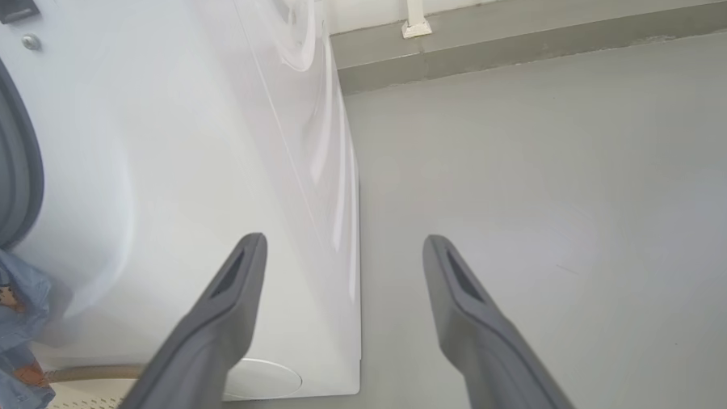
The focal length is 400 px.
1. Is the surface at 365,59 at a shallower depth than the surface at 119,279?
No.
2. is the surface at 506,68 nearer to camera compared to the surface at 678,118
No.
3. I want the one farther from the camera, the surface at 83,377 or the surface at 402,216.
The surface at 402,216.
